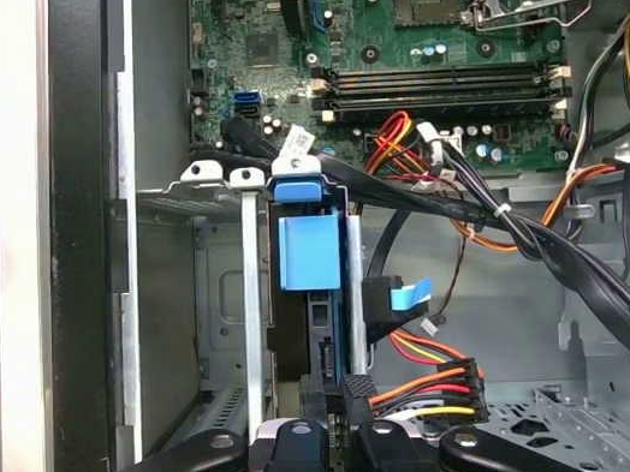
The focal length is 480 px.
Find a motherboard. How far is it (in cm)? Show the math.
Position in the image: (333, 25)
Edges: (191, 46), (563, 46)
Size in the image = 563 - 191 = 372 px
Actual size: about 24.3 cm
Depth = focal length * actual size / size in the image = 480 * 24.3 / 372 = 31.4 cm
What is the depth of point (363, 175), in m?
0.238
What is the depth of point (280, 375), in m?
0.172
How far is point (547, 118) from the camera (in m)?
0.306
